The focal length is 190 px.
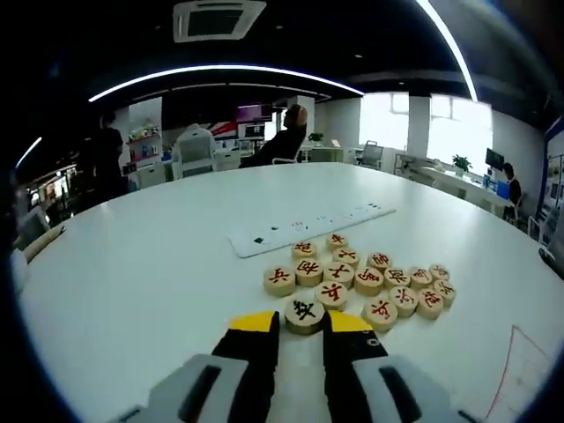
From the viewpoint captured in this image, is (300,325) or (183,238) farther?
(183,238)

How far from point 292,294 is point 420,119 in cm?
512.0

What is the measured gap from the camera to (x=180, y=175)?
1900 millimetres

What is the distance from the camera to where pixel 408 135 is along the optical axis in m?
3.640

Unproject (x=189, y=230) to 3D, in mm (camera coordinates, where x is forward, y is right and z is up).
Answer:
(239, -151, -3)

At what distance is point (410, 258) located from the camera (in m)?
0.186

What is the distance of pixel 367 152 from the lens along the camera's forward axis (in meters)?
3.705

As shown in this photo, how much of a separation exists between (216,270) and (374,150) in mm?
4285

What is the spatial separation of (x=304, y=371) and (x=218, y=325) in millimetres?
67

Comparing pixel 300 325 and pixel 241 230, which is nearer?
pixel 300 325

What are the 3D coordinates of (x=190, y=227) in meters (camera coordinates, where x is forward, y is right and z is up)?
(0.247, -0.155, 0.001)

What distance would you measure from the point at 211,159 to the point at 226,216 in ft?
6.890

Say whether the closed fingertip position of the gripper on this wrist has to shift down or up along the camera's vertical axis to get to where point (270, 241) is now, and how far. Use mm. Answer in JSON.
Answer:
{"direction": "up", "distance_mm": 36}

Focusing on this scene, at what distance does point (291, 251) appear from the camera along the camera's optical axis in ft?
0.653

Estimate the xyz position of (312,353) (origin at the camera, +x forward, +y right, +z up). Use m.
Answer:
(0.098, 0.011, -0.078)

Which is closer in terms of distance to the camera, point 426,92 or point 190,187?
point 190,187

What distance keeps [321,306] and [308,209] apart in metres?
0.209

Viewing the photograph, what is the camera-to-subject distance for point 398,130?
12.579ft

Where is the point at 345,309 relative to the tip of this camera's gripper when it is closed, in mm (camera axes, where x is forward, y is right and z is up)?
(5, 41, -11)

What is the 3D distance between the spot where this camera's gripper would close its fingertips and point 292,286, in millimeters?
21

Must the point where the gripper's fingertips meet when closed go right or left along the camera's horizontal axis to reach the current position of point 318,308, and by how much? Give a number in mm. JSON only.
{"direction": "right", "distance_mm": 19}

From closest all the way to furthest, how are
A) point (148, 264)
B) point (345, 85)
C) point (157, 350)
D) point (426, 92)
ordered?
point (157, 350) → point (148, 264) → point (426, 92) → point (345, 85)

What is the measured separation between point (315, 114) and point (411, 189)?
701.4cm

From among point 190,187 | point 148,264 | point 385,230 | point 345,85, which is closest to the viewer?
point 148,264

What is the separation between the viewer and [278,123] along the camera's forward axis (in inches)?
235.59

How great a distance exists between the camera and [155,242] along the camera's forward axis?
0.206 metres

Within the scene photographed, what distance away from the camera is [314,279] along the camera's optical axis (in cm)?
15.2
